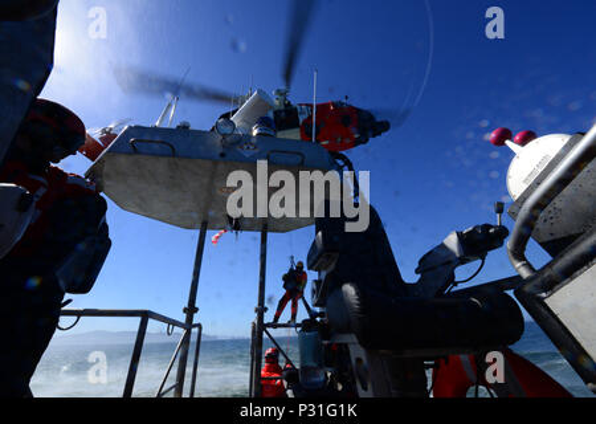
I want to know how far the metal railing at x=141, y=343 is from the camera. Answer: 233 cm
